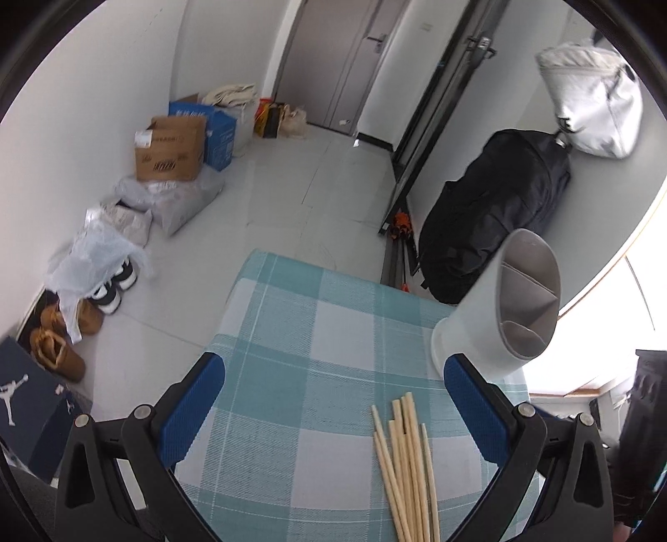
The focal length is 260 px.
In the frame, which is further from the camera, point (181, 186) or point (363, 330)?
point (181, 186)

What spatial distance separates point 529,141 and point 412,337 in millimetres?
454

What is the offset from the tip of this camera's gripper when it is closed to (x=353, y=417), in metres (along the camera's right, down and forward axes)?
(0.020, 0.092, 0.091)

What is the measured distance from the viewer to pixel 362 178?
154.1 cm

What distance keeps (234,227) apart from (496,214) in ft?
2.868

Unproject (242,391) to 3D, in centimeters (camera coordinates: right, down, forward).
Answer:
(-8.0, 9.5, 20.4)

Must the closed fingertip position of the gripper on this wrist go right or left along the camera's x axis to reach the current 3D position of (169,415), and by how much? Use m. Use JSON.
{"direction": "left", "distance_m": 0.051}

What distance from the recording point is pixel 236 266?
820 millimetres

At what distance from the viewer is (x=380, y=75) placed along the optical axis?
1648mm

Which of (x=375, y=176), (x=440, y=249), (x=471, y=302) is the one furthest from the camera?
(x=375, y=176)

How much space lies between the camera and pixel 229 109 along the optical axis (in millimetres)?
981

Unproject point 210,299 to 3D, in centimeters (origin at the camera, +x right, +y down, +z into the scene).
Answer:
(-36.8, 4.5, 71.3)

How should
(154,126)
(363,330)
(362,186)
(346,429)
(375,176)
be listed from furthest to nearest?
(375,176), (362,186), (154,126), (363,330), (346,429)

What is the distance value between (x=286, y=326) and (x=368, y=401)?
11.5cm

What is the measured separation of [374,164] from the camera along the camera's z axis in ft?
5.882

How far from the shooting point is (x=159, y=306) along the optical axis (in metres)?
0.634

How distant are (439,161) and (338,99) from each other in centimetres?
143.7

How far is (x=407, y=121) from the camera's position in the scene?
75.58 inches

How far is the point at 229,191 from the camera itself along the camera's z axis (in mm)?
1056

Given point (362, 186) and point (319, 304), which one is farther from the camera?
point (362, 186)

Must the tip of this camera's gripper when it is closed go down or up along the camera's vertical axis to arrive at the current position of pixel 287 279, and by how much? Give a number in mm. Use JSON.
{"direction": "up", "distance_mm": 40}

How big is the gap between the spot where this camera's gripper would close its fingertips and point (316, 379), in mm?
121

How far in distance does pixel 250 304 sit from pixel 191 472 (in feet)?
0.589

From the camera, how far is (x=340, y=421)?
21.5 centimetres

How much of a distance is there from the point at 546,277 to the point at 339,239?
89.3 centimetres

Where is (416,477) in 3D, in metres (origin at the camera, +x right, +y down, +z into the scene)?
(0.081, 0.187, 0.188)
